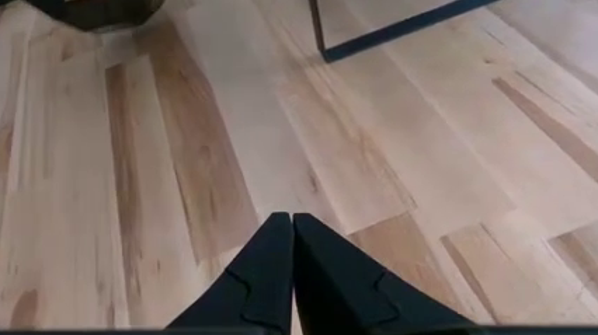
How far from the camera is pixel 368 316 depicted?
62 mm

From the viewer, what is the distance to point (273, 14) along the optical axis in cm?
41.4

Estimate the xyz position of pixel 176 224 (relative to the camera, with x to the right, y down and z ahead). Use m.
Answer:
(-0.079, 0.037, 0.288)

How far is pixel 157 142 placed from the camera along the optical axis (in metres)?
0.337

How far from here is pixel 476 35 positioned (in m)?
0.351

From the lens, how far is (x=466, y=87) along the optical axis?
0.320 meters

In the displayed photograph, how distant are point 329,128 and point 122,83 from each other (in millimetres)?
196

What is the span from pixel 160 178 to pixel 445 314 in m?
0.276

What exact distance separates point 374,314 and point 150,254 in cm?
24.0

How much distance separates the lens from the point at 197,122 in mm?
343

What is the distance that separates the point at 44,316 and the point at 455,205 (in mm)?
250

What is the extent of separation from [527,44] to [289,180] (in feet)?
0.646

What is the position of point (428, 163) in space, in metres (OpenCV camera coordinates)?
(0.078, -0.003, 0.288)

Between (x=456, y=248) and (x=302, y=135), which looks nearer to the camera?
(x=456, y=248)

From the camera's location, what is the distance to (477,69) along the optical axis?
12.98 inches

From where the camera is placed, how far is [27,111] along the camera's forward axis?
1.273 ft

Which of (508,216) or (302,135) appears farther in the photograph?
(302,135)

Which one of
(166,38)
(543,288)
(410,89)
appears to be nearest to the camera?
(543,288)

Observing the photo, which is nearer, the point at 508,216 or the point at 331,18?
the point at 508,216

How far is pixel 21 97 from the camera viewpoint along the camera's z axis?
0.402 meters

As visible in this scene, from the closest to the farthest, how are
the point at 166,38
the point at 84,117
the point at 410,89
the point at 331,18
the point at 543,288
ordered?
1. the point at 543,288
2. the point at 410,89
3. the point at 84,117
4. the point at 331,18
5. the point at 166,38

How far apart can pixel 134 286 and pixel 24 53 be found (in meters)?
0.327

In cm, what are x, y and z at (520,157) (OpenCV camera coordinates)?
(12.8, -0.6, 28.1)
